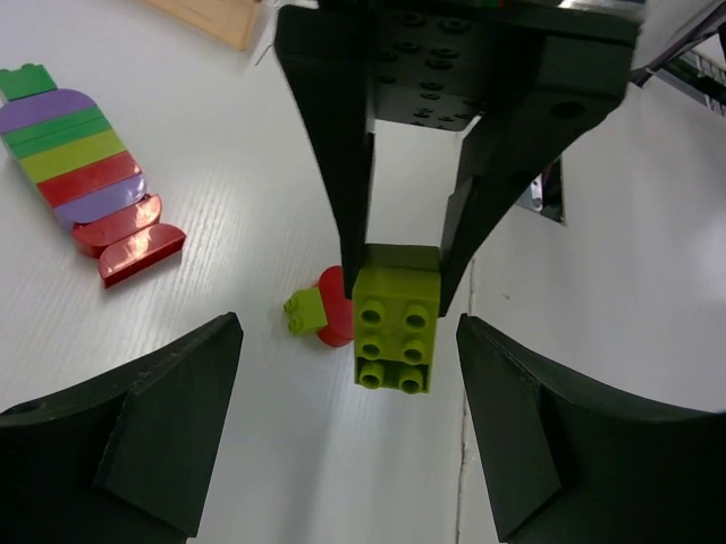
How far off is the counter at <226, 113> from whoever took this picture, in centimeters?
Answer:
Roughly 41.1 centimeters.
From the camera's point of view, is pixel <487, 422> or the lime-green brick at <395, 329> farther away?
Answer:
The lime-green brick at <395, 329> is the farther one.
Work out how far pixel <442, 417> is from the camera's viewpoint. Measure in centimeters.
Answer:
The camera is 39.5 centimeters from pixel <442, 417>.
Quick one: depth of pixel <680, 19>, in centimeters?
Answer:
Close to 63.2 centimeters.
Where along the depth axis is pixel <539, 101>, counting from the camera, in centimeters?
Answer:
Its depth is about 10.7 centimeters.
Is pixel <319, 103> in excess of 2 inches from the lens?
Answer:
yes
